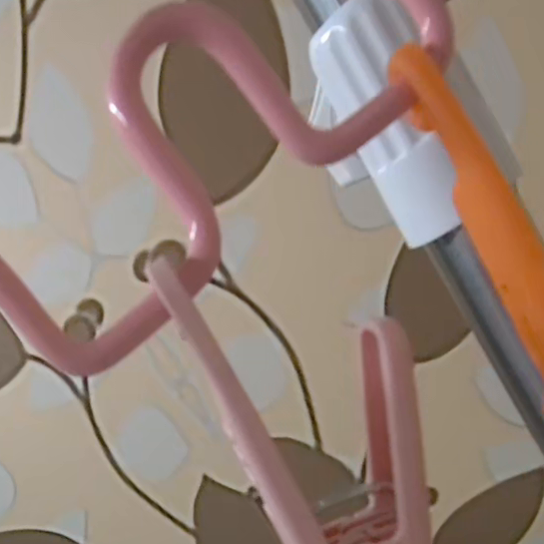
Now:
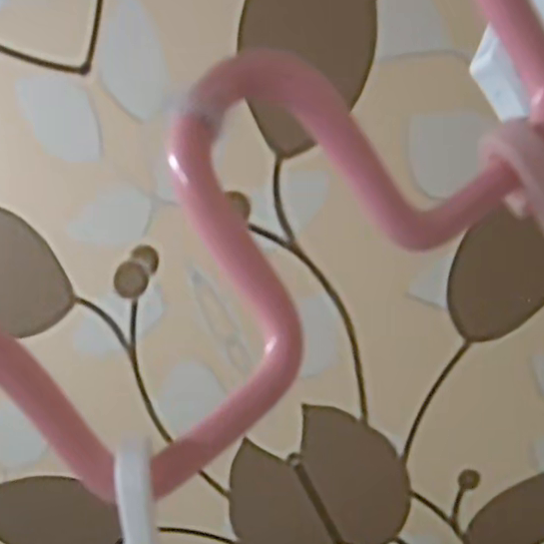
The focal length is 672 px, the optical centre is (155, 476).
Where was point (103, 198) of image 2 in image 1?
[44, 257]
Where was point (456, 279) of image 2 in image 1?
[392, 303]
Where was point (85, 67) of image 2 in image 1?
[16, 136]
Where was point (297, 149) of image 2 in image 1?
[226, 195]
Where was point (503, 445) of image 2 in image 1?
[458, 459]
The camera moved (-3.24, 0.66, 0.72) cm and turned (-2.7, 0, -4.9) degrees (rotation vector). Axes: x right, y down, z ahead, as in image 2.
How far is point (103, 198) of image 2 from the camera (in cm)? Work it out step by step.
Match in image 1: (44, 257)
Lens distortion: small, but non-square pixels can throw off triangulation
Depth by eye ~ 51.9 cm
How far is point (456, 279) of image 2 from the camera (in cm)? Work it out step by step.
Match in image 1: (392, 303)
Lens distortion: small, but non-square pixels can throw off triangulation
Depth by eye ~ 50.3 cm
